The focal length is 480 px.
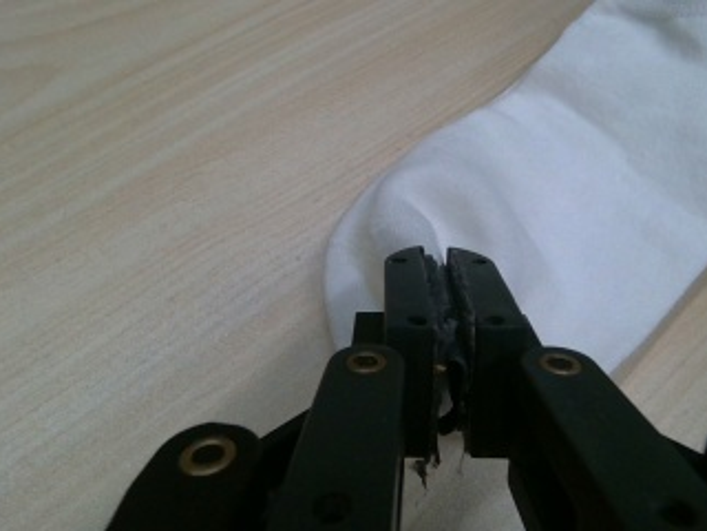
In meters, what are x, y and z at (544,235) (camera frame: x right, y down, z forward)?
(0.051, -0.008, 0.124)

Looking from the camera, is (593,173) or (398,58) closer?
(593,173)

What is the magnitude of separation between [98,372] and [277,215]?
0.06 meters

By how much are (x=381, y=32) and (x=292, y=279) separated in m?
0.10

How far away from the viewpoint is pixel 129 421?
0.11 meters

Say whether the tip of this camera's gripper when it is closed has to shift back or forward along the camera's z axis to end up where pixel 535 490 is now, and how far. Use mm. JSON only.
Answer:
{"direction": "back", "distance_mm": 46}

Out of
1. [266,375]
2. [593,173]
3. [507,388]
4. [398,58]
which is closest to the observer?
[507,388]

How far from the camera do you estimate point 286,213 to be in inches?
5.39

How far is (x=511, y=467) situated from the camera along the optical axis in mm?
75

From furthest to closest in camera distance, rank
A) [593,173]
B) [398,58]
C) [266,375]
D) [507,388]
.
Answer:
[398,58], [593,173], [266,375], [507,388]

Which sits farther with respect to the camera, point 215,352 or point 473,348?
point 215,352

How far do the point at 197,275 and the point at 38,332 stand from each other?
0.122ft

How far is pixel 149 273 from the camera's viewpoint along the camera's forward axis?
0.13m

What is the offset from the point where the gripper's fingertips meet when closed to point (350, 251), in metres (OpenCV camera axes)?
(-0.020, -0.011, 0.006)

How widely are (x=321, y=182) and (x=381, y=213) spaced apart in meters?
0.04

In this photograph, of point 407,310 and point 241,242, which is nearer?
point 407,310

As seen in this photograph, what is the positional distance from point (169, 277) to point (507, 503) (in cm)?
9.8

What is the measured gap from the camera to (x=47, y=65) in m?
0.16

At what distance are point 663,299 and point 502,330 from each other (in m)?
0.08

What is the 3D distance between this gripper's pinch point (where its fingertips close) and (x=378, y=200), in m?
0.03

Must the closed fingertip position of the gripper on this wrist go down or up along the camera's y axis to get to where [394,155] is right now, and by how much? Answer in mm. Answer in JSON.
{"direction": "up", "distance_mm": 42}

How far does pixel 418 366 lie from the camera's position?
74mm

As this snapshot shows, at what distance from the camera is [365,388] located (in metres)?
0.06

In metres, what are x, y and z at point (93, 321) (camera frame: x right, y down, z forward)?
(-0.062, 0.013, 0.120)

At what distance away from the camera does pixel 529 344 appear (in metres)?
0.07

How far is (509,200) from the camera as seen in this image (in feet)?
0.42

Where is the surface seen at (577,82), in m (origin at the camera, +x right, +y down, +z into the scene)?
(0.075, -0.061, 0.154)
